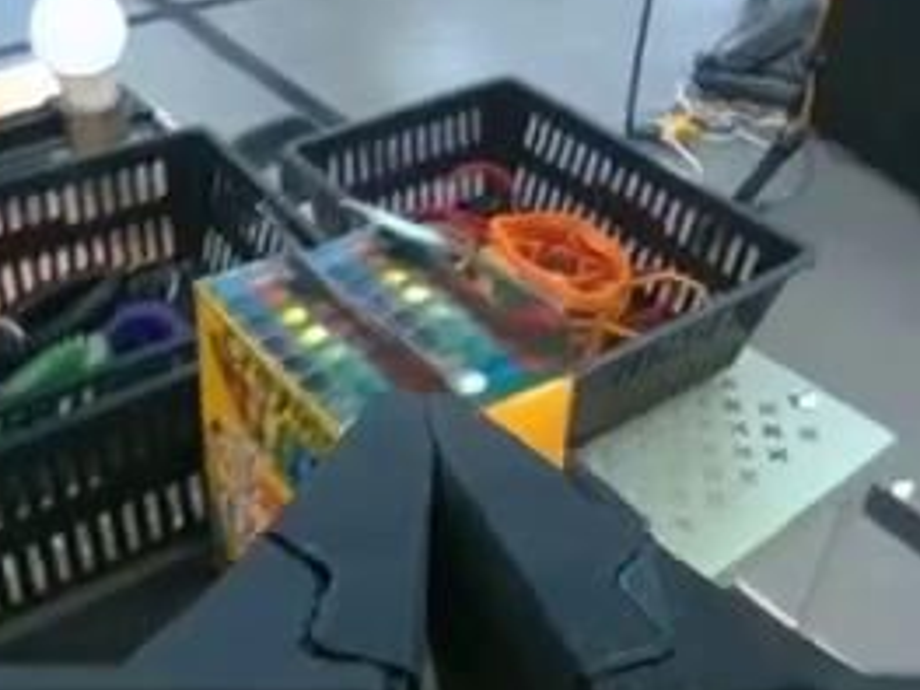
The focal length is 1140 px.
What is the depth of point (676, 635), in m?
0.063
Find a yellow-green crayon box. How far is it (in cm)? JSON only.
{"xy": [358, 320], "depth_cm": 25.4}
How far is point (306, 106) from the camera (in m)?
2.667
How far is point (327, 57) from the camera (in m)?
2.886
